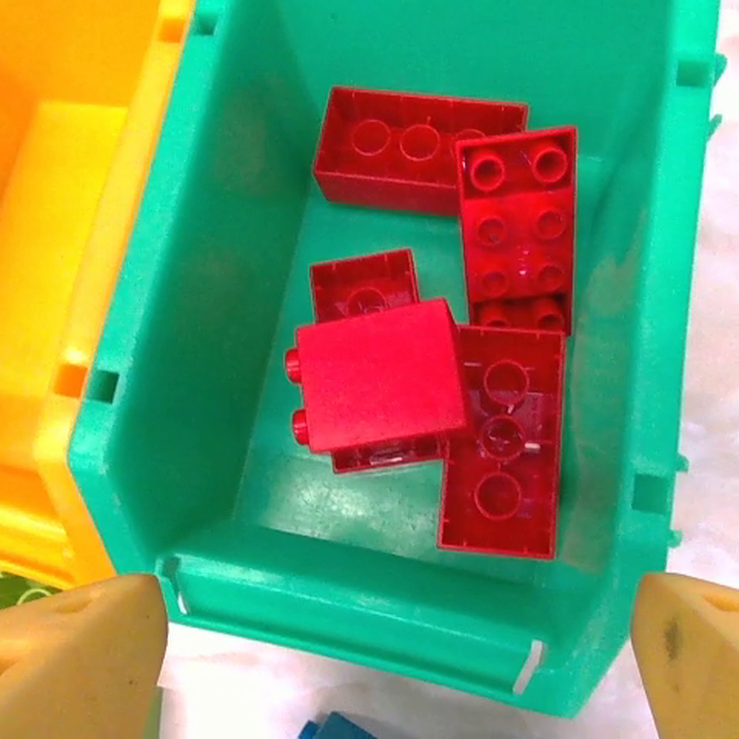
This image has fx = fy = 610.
- Is the straight-line separation between the small red studded plastic brick at pixel (387, 142) and the gripper's fingertips at most 30 cm? Answer yes or no.
= Yes.
- Keeping the orange-yellow bin at pixel (34, 100) where it is, which way must the small red studded plastic brick at pixel (387, 142) be moved to reach it, right or left?
= left
- Down or up — which way should the gripper shift in the frame to retreat from the orange-yellow bin at pixel (34, 100)?
= down
